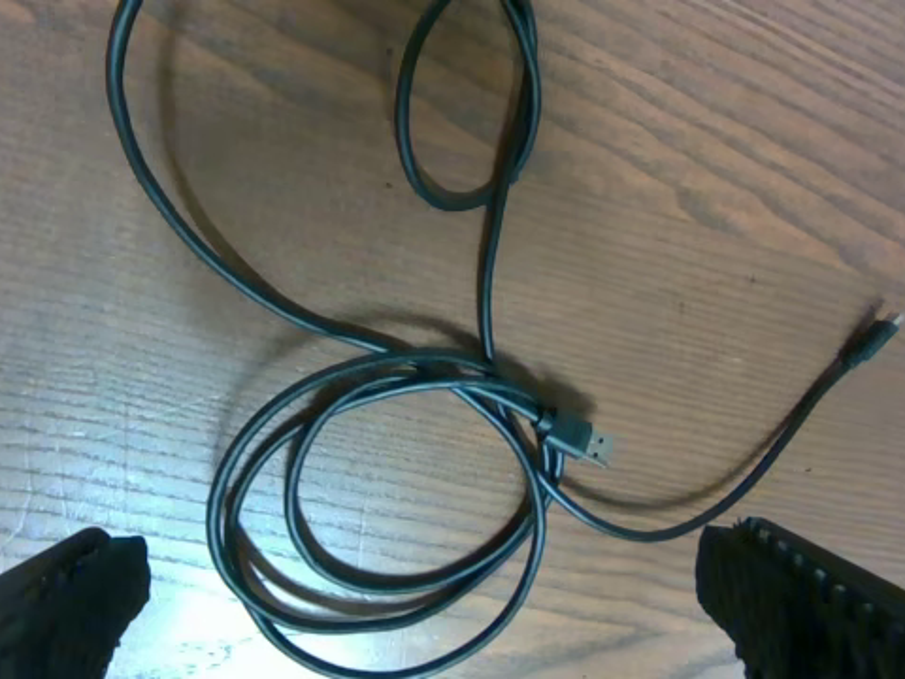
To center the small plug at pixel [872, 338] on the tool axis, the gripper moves 0.214 metres to the right and 0.053 metres down.
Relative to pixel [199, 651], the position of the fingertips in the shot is higher.
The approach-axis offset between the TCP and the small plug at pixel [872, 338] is 0.188 metres.
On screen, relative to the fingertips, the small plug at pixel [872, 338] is higher.
